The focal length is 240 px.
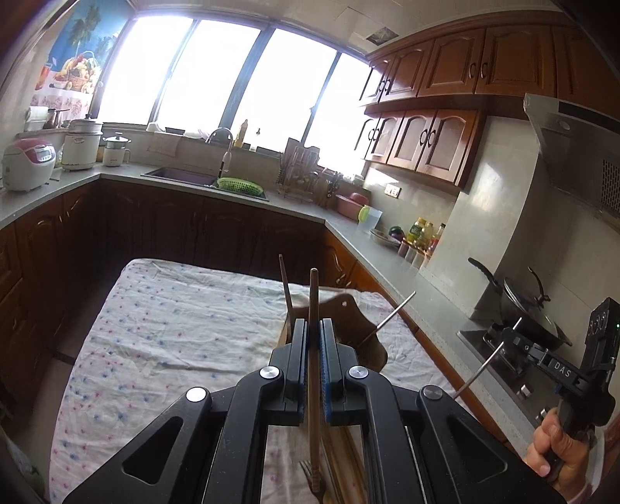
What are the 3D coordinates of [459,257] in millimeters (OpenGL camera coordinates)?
(662, 20, -956)

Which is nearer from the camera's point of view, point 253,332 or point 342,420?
point 342,420

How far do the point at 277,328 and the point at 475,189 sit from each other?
39.61 inches

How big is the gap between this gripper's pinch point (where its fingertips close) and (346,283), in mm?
1117

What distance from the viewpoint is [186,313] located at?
0.445 metres

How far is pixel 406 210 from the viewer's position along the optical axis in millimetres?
1703

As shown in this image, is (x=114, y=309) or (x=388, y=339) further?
(x=388, y=339)

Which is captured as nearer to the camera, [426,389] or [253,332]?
[426,389]

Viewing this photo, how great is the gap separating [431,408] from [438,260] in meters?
1.191

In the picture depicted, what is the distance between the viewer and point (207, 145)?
1.603m

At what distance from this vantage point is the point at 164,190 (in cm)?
112.3

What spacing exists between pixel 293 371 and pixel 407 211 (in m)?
1.811

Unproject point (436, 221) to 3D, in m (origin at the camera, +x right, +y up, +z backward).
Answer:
(0.791, 0.253, -1.400)

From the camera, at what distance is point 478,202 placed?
86.5 cm

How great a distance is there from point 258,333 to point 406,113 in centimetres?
167.2

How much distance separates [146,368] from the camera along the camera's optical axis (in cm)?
29.3

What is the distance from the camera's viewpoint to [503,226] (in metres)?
0.719

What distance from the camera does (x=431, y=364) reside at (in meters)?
0.519

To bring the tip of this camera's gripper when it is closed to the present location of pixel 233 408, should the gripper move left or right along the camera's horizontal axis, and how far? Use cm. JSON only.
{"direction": "left", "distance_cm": 2.2}

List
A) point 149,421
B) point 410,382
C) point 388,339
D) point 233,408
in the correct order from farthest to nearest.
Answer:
point 388,339, point 410,382, point 149,421, point 233,408

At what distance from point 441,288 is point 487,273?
0.279 metres

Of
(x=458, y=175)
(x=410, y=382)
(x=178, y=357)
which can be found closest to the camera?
(x=178, y=357)

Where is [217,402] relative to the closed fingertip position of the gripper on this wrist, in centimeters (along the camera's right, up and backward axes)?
(-3.0, -1.1, 6.4)

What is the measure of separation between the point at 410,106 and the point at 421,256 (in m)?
1.008

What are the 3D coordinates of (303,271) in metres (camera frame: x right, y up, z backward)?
(-0.043, -0.058, -1.515)

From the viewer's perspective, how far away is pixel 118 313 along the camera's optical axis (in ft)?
1.180

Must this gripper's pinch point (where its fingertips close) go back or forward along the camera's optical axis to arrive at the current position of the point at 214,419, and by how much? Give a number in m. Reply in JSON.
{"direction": "back", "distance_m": 0.070}
